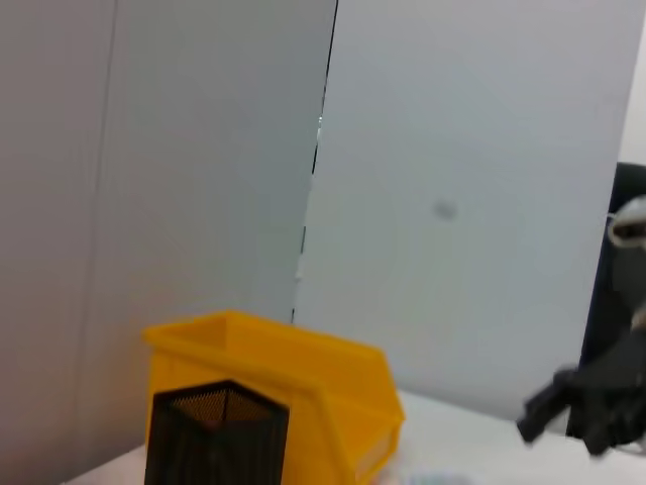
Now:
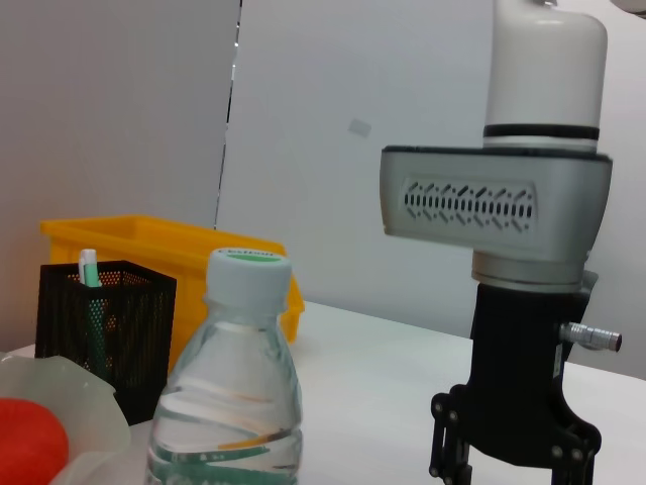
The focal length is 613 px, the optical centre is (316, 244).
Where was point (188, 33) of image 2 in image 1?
[278, 122]
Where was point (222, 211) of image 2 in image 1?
[302, 291]
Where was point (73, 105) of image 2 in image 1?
[173, 206]
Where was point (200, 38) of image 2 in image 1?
[288, 125]
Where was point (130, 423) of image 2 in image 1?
out of view
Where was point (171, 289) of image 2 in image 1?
[283, 420]
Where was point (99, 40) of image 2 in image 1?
[199, 140]
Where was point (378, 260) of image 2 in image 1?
[466, 347]
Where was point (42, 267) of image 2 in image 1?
[156, 394]
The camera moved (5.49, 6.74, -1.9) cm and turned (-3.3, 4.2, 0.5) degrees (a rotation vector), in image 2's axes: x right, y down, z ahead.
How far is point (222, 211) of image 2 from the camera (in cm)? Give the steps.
In image 1: (302, 291)
Lens distortion: small
With the camera's turn undone = (302, 291) rotated by (3.3, -4.2, -0.5) degrees = (257, 256)
Disparity in y = 256 - 211 = 45 px
Pixels from centre = 256 - 244 = 12 px
Depth = (focal length * move down - pixels from centre * move ahead) / disparity = (613 * 6.74 - 12 * (-1.9)) / 45 = (4131.62 - (-22.8)) / 45 = 4154.42 / 45 = 92.3 cm
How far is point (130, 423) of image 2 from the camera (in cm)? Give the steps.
In image 1: out of view, so can't triangulate
Depth ~ 45.9 cm
